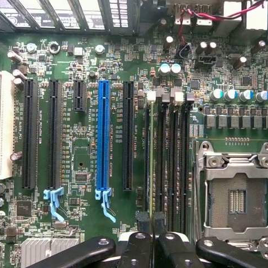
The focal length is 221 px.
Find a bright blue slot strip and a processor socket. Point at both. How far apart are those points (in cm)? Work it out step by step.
Bright blue slot strip: pixel (103, 139), depth: about 18.3 cm
Processor socket: pixel (238, 195), depth: about 19.1 cm
Offset in the image plane: about 12.6 cm
Depth offset = 19.1 - 18.3 = 0.8 cm
Total distance = sqrt(offset in the image plane^2 + depth offset^2) = sqrt(12.6^2 + 0.8^2) = 12.6 cm
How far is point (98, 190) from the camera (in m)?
0.179
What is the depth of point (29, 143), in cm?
17.9
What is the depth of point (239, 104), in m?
0.194
